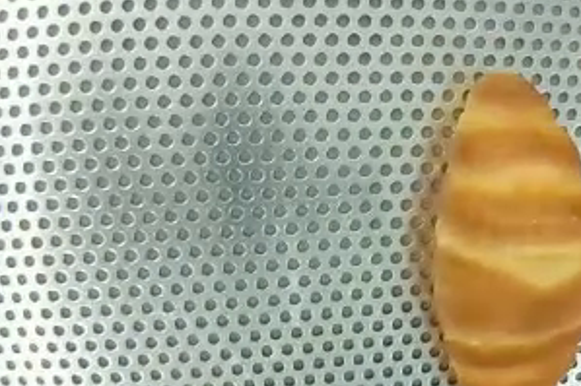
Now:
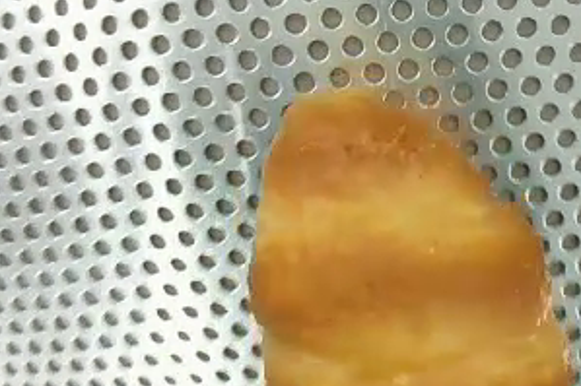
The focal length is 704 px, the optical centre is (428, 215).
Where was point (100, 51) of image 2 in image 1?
[334, 58]
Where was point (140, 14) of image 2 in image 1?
[368, 39]
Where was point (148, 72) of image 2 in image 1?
[366, 77]
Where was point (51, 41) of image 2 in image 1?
[298, 45]
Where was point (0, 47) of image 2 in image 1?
[255, 41]
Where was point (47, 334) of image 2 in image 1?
[238, 261]
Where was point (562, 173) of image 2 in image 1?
out of view
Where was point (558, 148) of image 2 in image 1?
out of view
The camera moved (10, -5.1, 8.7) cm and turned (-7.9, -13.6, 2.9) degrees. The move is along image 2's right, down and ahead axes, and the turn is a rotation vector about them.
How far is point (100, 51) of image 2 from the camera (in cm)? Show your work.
Same point in image 1: (334, 58)
Lens distortion: too large to triangulate
Depth ≈ 15.5 cm
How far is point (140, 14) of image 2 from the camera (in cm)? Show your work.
Same point in image 1: (368, 39)
Lens distortion: too large to triangulate
Depth ≈ 15.2 cm
